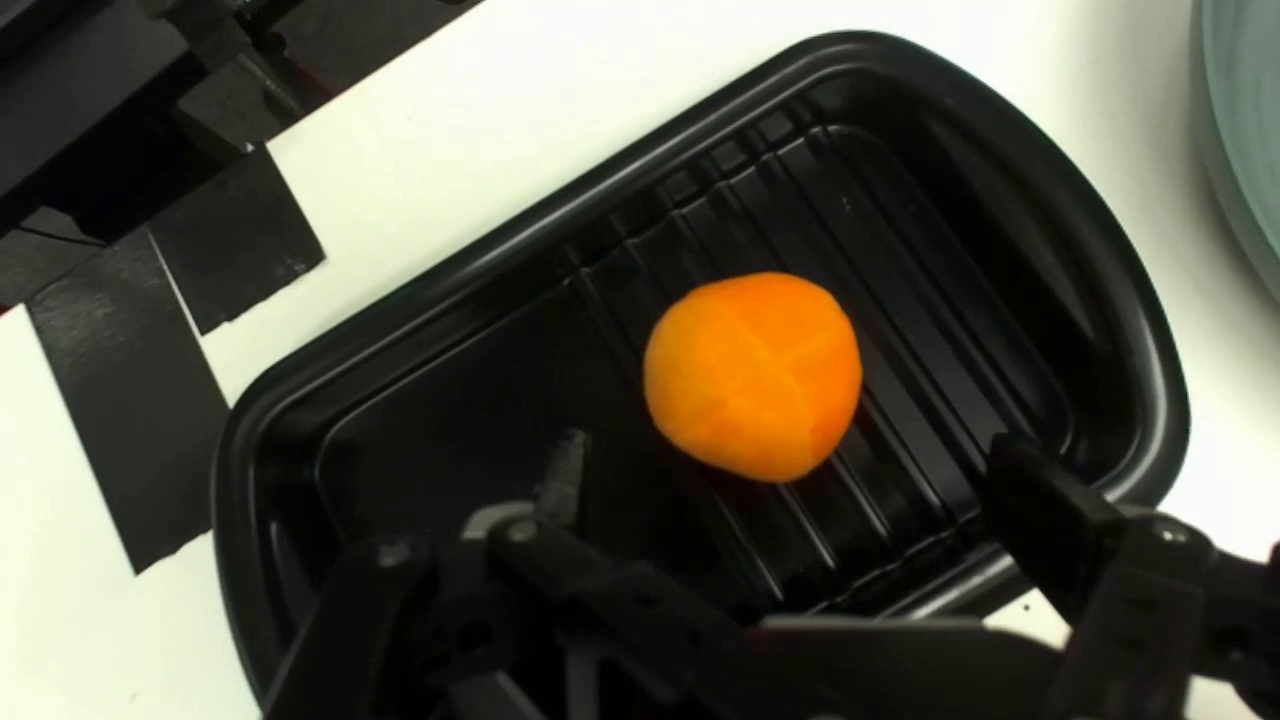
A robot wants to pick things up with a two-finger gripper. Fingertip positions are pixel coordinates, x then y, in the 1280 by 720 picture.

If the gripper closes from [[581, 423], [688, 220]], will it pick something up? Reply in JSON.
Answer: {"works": false, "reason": "slips"}

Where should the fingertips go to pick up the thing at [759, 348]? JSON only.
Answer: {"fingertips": [[615, 350], [891, 407]]}

